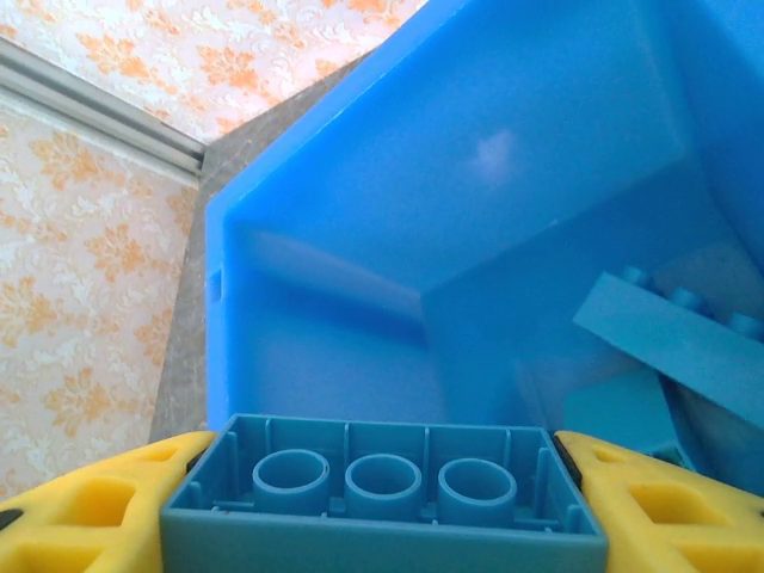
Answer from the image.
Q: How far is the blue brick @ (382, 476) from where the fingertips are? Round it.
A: 1 cm
